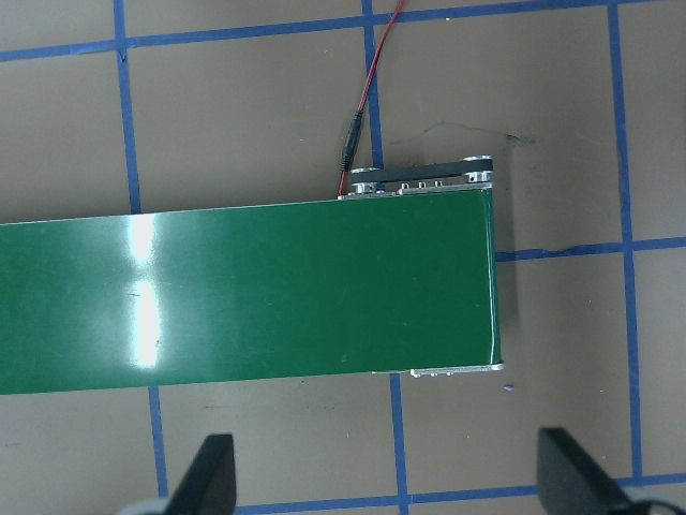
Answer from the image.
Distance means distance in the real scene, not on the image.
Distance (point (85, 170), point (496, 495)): 52.7 centimetres.
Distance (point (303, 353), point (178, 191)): 20.6 centimetres.
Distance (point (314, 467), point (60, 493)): 26.5 centimetres.
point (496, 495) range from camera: 50.4 centimetres.
